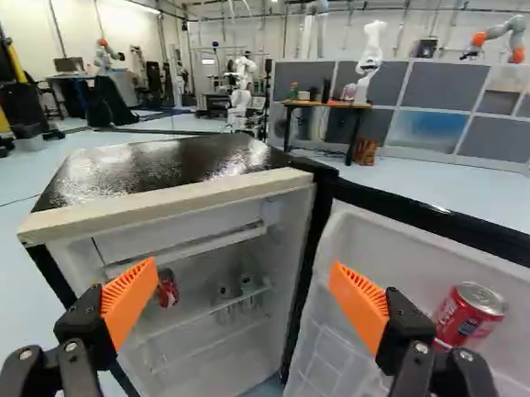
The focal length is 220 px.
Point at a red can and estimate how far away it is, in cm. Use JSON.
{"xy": [473, 308], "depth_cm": 24.7}
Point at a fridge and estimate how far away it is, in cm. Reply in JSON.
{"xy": [248, 221], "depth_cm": 50.4}
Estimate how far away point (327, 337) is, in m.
0.469
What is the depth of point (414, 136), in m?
2.944
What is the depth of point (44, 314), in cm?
100.8
